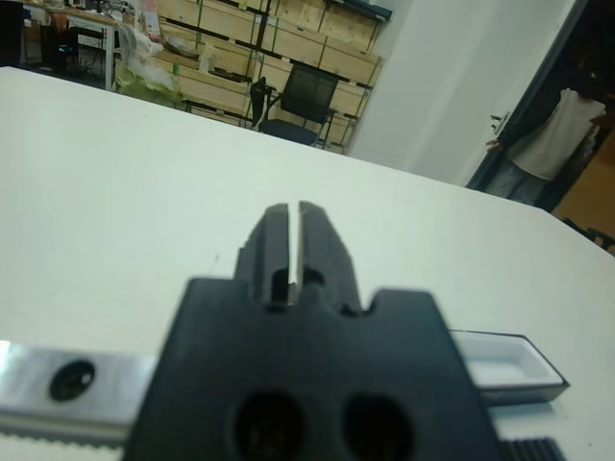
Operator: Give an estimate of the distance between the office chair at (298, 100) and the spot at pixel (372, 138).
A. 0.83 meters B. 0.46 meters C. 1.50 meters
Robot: A
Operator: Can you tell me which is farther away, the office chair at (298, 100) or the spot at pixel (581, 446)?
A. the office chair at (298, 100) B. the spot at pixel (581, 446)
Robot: A
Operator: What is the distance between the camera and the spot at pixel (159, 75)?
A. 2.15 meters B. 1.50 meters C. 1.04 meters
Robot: A
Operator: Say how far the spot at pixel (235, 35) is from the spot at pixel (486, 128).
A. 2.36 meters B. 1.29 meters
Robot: A
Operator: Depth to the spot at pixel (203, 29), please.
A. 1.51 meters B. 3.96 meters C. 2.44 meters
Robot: C
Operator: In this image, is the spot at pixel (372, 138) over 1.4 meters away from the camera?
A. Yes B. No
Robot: A
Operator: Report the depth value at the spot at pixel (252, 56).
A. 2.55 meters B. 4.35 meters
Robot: A
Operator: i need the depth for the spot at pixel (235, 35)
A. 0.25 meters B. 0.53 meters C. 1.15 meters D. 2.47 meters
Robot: D
